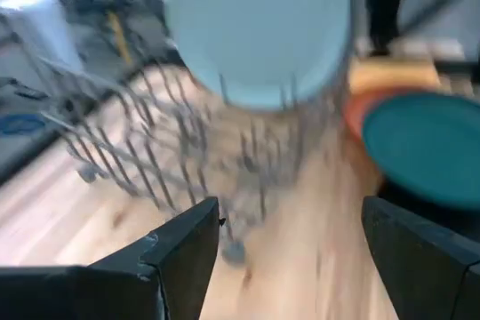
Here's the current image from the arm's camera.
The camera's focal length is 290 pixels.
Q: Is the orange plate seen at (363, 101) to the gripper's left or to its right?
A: Right.
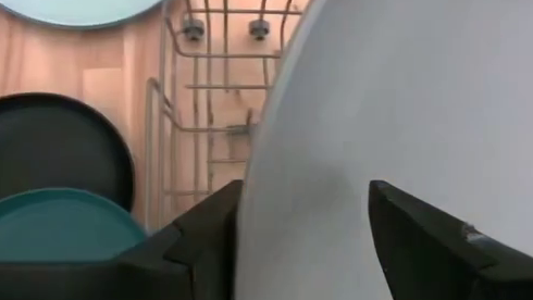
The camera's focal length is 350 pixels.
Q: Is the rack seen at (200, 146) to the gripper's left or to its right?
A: Left.
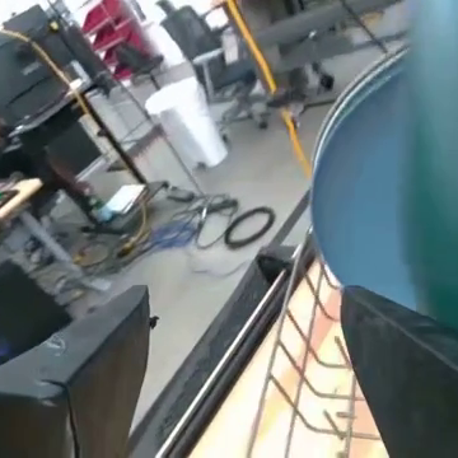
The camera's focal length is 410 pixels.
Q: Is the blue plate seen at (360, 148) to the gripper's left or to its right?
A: Right.
